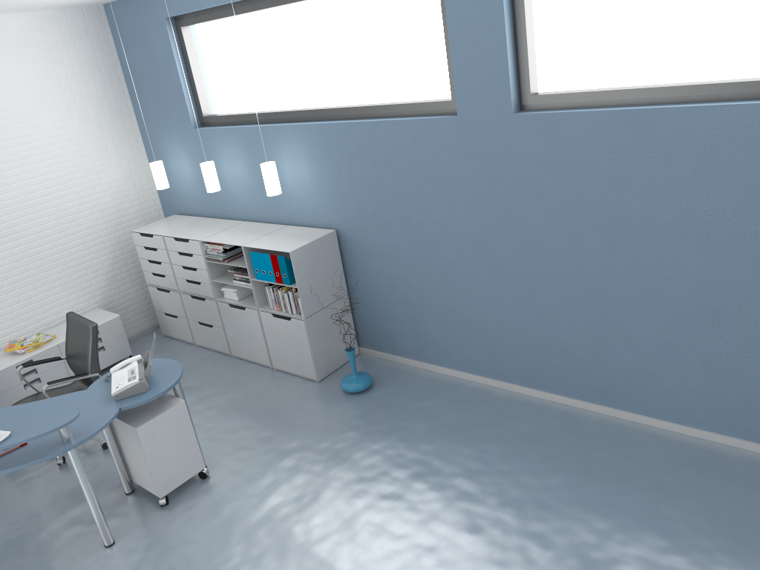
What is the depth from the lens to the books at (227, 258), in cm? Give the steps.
Opposite edges: (206, 259), (243, 255)
Real size parallel to the image plane ≈ 32.1 cm
Size in the image = √((243 − 206)² + (259 − 255)²) = 37 px
Focal length ≈ 660 px
Depth = focal length × real size ÷ size in the image = 660 × 32.1 ÷ 37 = 572.6 cm
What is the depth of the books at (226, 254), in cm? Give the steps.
Opposite edges: (205, 253), (242, 254)
Real size parallel to the image plane ≈ 32.9 cm
Size in the image = √((242 − 205)² + (254 − 253)²) = 37 px
Depth = focal length × real size ÷ size in the image = 660 × 32.9 ÷ 37 = 586.9 cm
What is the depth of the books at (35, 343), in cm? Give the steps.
Opposite edges: (12, 349), (55, 337)
Real size parallel to the image plane ≈ 40.1 cm
Size in the image = √((55 − 12)² + (349 − 337)²) = 45 px
Depth = focal length × real size ÷ size in the image = 660 × 40.1 ÷ 45 = 588.1 cm
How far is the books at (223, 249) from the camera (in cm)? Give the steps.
Opposite edges: (205, 247), (240, 248)
Real size parallel to the image plane ≈ 30.3 cm
Size in the image = √((240 − 205)² + (248 − 247)²) = 35 px
Depth = focal length × real size ÷ size in the image = 660 × 30.3 ÷ 35 = 571.4 cm
